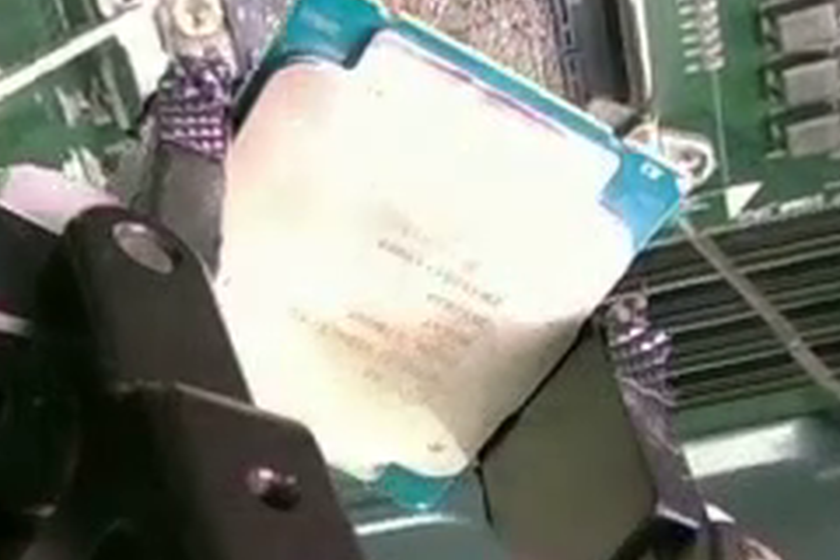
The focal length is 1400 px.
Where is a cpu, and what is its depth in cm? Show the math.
Position in the image: (407, 253)
Endpoints: (227, 149), (561, 349)
Span in pixels = sqrt((561 - 227)^2 + (349 - 149)^2) = 389 px
Real span: about 4.2 cm
Distance = focal length * real span / span in pixels = 1400 * 4.2 / 389 = 15.1 cm
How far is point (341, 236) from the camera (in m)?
0.14
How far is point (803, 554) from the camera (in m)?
0.26
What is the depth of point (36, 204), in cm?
11.9
